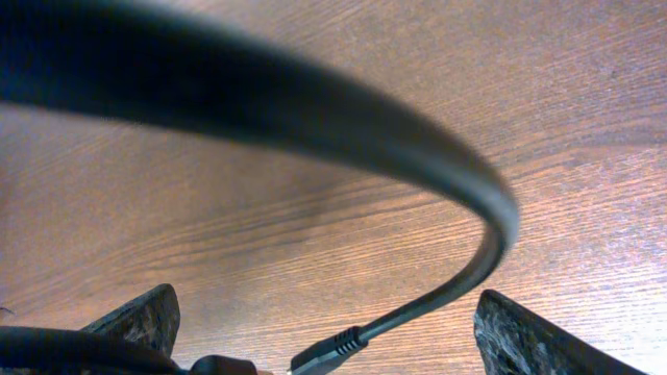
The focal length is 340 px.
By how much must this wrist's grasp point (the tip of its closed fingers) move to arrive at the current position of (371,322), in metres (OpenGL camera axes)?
(0.030, -0.064, -0.151)

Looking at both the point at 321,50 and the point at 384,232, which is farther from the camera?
the point at 321,50

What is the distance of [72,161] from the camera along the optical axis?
43.4 centimetres

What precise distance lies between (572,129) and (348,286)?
185mm

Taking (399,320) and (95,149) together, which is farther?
(95,149)

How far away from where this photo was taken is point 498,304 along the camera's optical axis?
3.28 inches

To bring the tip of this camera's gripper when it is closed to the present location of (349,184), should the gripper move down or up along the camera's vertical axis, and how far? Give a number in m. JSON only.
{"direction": "up", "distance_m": 0.036}

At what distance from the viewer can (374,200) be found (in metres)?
0.259

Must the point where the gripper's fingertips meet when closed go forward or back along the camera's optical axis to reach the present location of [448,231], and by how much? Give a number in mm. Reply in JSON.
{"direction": "forward", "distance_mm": 139}

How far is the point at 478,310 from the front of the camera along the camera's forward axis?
0.309 feet

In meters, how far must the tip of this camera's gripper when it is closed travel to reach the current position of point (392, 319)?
0.163

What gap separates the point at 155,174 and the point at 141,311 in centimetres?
32.4

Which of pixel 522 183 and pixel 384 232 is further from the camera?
pixel 384 232

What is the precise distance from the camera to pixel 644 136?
0.197 metres

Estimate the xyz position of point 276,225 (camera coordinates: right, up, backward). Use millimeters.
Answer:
(-46, -34, -291)

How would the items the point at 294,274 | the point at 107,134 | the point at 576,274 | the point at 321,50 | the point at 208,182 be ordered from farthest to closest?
the point at 107,134 > the point at 208,182 > the point at 321,50 > the point at 294,274 > the point at 576,274

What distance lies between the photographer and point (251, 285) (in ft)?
0.959

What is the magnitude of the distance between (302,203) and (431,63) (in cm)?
15.0

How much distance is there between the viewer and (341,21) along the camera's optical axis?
0.297 meters

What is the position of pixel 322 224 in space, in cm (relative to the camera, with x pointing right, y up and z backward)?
(-0.7, -3.1, -27.3)

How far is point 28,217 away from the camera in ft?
1.497

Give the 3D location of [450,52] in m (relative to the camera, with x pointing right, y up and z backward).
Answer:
(0.090, 0.100, -0.252)

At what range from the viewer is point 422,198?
244mm

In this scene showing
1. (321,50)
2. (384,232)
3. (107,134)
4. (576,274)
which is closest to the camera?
(576,274)

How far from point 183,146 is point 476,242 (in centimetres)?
29.2

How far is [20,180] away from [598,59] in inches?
26.58

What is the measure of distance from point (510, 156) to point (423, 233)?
78mm
